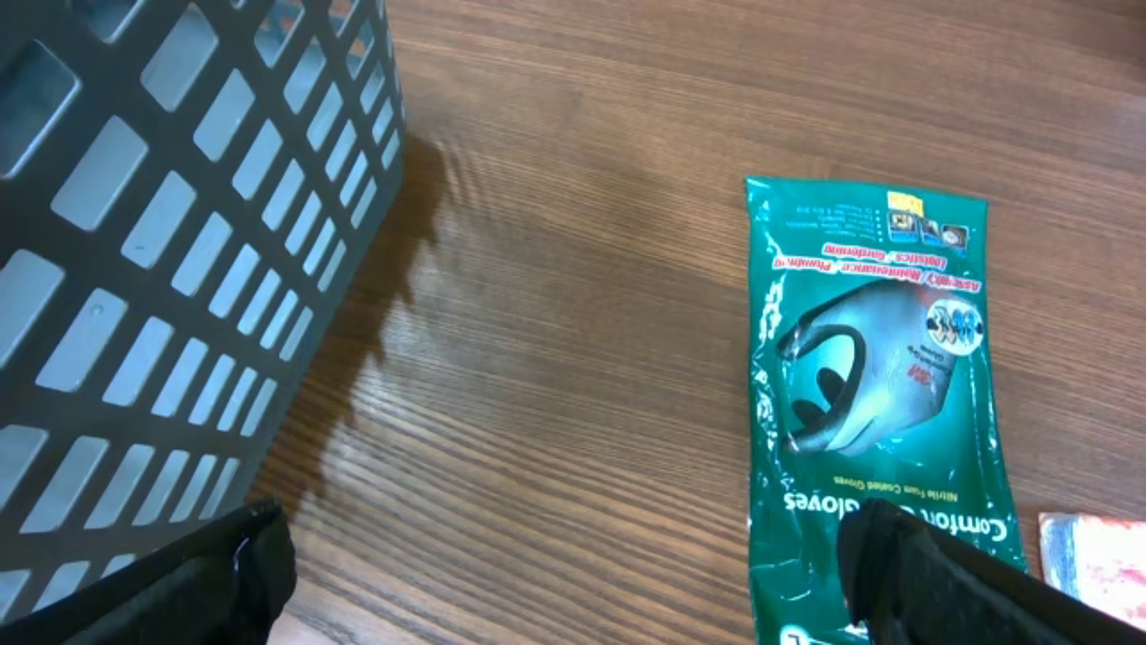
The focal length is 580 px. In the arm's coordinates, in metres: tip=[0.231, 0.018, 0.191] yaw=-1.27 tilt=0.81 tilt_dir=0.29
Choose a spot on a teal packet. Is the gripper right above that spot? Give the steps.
Teal packet: pixel (869, 369)
Where the gripper would land: (566, 535)
Offset right in the image ≈ 0.155 m
Offset up in the image ≈ 0.083 m
Image right, in the arm's axes = (cos(yaw), sin(yaw)) = (cos(-1.27), sin(-1.27)) = (0.296, -0.955)
Image up, in the arm's axes = (-sin(yaw), cos(yaw)) = (0.955, 0.296)
Move = offset right × image right + offset up × image up = 0.155 × (0.296, -0.955) + 0.083 × (0.955, 0.296) = (0.125, -0.123) m
Goal = tip + move = (0.231, 0.018) + (0.125, -0.123) = (0.356, -0.105) m
Distance to move = √(0.125² + (-0.123)²) = 0.175 m
Lined up (within 0.02 m)? 0.175 ≥ 0.02, so no
